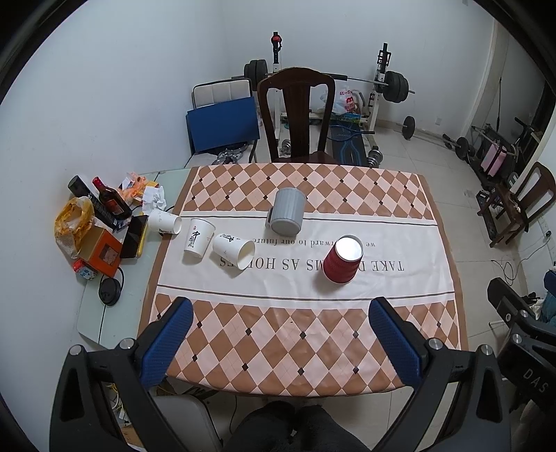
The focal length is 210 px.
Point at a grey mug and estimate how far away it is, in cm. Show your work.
Position in the image: (288, 216)
Edges: (282, 235), (290, 187)
Size in pixels = sqrt((290 - 282)^2 + (235 - 187)^2) = 49 px
Physical size: about 12.2 cm
Depth = focal length * physical size / size in pixels = 210 * 12.2 / 49 = 52.3 cm
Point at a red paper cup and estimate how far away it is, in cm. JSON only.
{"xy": [342, 260], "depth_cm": 39.7}
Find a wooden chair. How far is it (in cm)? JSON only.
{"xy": [297, 115], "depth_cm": 99.7}
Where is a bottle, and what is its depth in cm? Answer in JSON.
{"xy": [110, 201], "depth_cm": 53.2}
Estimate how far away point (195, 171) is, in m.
0.71
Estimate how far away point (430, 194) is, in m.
0.60
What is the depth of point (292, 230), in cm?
51.3
